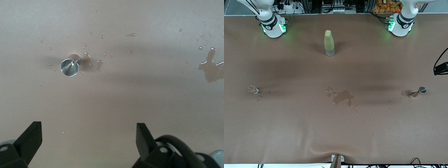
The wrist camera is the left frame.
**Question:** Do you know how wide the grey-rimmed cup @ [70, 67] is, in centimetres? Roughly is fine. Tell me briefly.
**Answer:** To grasp the grey-rimmed cup @ [70, 67], the gripper must open about 5 cm.

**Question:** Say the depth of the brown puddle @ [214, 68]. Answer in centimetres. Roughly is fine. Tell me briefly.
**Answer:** The brown puddle @ [214, 68] has a depth from the camera of 57 cm.

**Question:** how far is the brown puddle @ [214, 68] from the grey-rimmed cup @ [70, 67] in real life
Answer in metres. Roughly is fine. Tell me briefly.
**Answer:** The distance of the grey-rimmed cup @ [70, 67] from the brown puddle @ [214, 68] is about 0.51 m.

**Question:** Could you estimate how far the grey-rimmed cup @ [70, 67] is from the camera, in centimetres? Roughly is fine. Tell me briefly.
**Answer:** From the lens, the grey-rimmed cup @ [70, 67] is about 44 cm away.

